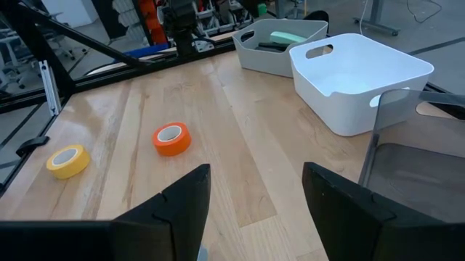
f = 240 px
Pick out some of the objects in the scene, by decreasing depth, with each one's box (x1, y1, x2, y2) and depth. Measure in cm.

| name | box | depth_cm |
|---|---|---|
| office chair | [285, 0, 304, 20] | 327.5 |
| office chair | [0, 29, 39, 89] | 309.5 |
| transparent gray bin | [219, 13, 235, 33] | 221.1 |
| transparent gray bin | [197, 17, 219, 36] | 217.2 |
| office chair | [303, 10, 329, 34] | 71.7 |
| green object | [270, 31, 306, 44] | 57.9 |
| light gray plastic bin | [232, 19, 328, 78] | 50.7 |
| white plastic bin | [290, 33, 434, 136] | 45.1 |
| yellow tape roll | [46, 144, 90, 179] | 38.8 |
| orange tape roll | [152, 123, 191, 156] | 38.4 |
| transparent gray bin | [359, 90, 465, 223] | 29.6 |

